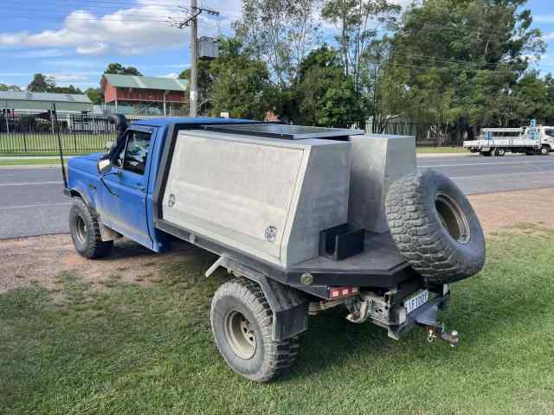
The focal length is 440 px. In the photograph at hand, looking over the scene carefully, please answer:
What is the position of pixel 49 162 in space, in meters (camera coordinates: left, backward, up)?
(9.83, -18.84, 1.93)

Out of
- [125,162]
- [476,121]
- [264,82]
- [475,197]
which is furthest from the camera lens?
[476,121]

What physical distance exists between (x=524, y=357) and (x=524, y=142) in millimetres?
32066

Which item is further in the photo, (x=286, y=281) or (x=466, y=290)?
(x=466, y=290)

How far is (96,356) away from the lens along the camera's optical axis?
3635 mm

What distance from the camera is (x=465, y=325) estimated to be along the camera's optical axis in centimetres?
432

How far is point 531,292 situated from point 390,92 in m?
29.2

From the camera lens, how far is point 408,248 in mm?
2924

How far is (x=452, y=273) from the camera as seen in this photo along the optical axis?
3.03 metres

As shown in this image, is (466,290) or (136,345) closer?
(136,345)

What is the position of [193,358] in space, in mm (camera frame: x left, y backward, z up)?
(700, -3650, -1265)

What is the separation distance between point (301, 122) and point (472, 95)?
21426 millimetres

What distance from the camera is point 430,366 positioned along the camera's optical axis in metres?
3.60

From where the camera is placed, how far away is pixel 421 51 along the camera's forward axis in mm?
45000

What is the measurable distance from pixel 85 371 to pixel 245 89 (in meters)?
24.8

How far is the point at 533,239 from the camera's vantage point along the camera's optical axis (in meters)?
7.60

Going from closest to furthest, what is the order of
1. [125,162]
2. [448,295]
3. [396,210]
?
[396,210], [448,295], [125,162]

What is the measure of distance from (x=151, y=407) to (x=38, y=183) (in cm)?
1158

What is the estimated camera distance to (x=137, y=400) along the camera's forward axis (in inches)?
122

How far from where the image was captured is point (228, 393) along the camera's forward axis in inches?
126

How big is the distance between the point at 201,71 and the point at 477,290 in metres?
33.9

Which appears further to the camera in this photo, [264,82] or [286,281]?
[264,82]

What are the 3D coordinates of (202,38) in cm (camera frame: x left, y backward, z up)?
(383, -2258, 877)
